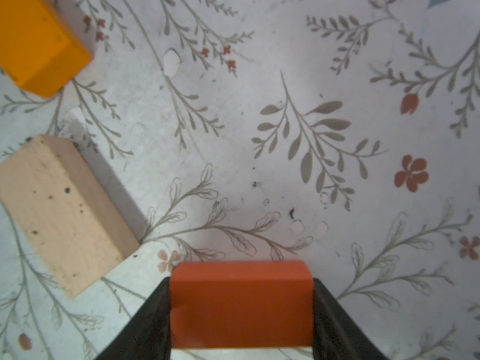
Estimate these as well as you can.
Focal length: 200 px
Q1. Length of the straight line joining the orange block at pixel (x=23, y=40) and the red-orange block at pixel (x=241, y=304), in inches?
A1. 5.2 inches

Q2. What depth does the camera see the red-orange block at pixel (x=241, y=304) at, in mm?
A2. 82 millimeters

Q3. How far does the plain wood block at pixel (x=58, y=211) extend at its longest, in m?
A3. 0.059 meters

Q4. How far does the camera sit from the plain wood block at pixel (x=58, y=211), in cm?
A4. 8.1 centimeters

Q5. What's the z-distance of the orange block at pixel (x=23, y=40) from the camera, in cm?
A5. 7.9 centimeters

